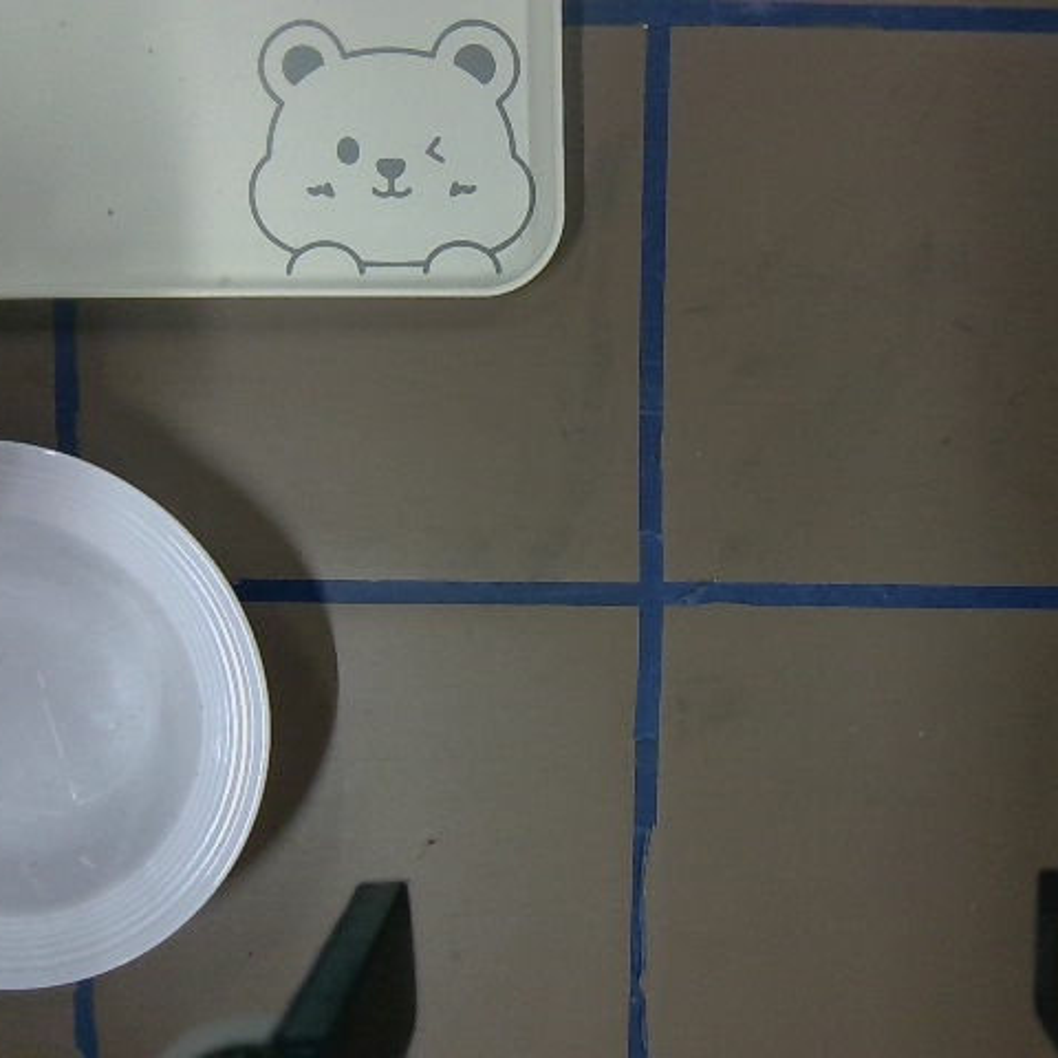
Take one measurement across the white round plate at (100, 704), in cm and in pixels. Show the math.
Physical size: about 20.5 cm
Edge pixels: (100, 470), (100, 973)
Apparent size = 973 - 470 = 503 px
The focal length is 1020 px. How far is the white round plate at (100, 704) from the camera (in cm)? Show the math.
Distance = focal length * physical size / apparent size = 1020 * 20.5 / 503 = 41.6 cm
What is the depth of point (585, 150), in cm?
41.5
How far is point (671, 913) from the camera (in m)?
0.441
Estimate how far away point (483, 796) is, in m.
0.436
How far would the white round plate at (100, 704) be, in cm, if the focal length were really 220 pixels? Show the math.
Distance = focal length * physical size / apparent size = 220 * 20.5 / 503 = 9.0 cm
